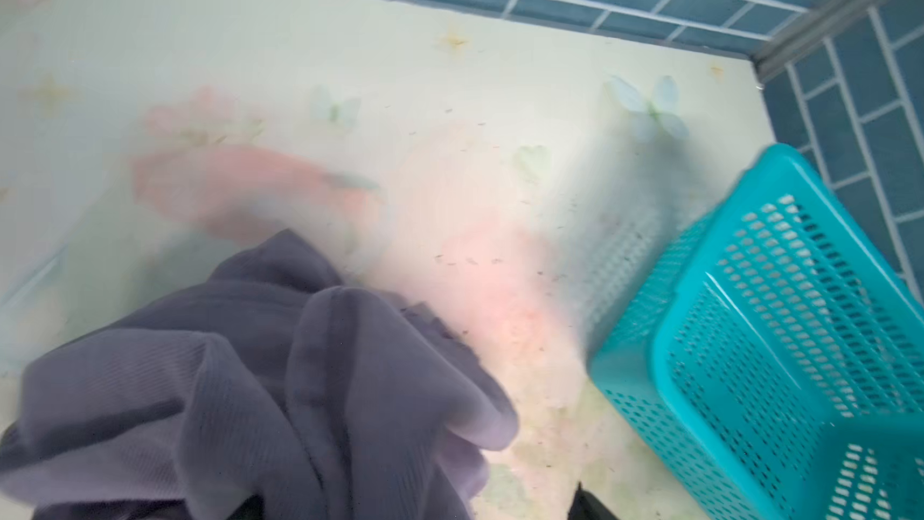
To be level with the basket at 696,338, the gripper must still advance 24.6 cm.
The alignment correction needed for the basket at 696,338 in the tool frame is 28.3 cm right and 12.6 cm down.
